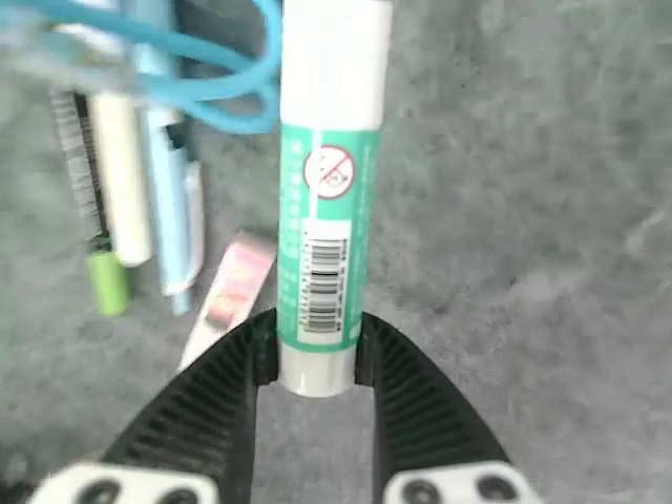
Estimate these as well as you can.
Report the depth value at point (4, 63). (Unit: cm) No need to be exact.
17 cm.

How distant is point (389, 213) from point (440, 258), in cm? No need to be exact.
3 cm.

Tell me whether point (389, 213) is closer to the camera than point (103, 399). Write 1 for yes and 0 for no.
1

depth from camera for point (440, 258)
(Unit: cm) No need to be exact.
19 cm.

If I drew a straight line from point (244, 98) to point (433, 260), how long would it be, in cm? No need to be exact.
9 cm.

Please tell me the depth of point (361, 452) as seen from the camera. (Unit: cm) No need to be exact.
22 cm.

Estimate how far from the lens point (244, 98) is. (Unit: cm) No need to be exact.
17 cm.

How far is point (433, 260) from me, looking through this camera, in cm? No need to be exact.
19 cm.

